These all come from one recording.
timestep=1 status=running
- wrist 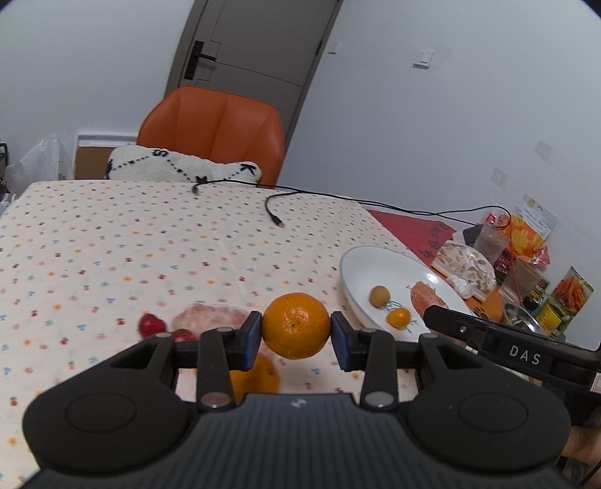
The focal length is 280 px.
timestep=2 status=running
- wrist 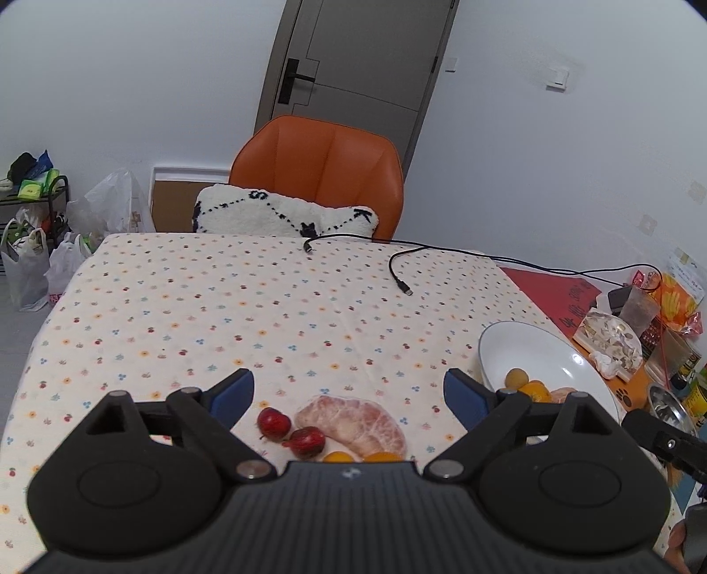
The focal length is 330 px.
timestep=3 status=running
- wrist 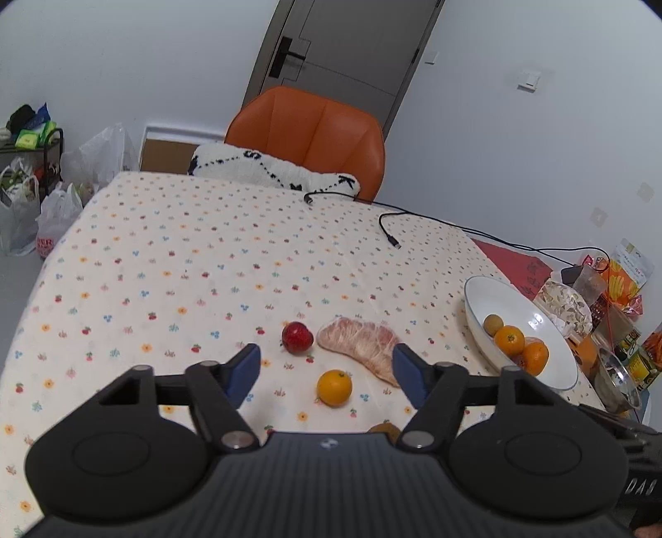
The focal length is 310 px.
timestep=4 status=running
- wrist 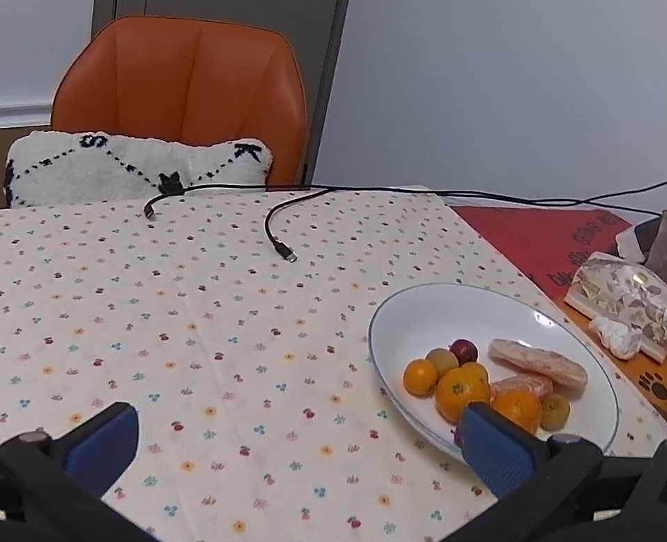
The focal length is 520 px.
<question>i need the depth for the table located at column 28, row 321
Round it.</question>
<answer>I'd say 35 centimeters.</answer>
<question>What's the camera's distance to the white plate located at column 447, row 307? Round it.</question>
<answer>The white plate located at column 447, row 307 sits about 44 centimeters away.</answer>
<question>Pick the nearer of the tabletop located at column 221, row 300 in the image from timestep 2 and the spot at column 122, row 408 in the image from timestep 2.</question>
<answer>The spot at column 122, row 408 in the image from timestep 2 is closest.</answer>
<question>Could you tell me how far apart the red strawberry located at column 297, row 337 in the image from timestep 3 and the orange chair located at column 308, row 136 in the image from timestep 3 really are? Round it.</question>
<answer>Roughly 80 centimeters.</answer>
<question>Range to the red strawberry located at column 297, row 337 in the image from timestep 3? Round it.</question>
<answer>It's 23 centimeters away.</answer>
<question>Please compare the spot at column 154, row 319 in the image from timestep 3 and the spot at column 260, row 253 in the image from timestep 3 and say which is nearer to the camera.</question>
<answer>Going with the spot at column 154, row 319 in the image from timestep 3.</answer>
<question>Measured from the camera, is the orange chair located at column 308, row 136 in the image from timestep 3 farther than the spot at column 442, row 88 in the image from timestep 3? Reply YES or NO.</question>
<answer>NO.</answer>
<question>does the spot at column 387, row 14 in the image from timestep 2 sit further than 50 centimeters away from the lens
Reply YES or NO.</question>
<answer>YES.</answer>
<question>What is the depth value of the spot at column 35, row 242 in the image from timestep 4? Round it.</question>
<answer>44 centimeters, roughly.</answer>
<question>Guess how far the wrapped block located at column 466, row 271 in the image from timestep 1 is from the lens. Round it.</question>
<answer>Looks like 47 centimeters.</answer>
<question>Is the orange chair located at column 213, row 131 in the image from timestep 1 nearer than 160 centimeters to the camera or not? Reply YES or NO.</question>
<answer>YES.</answer>
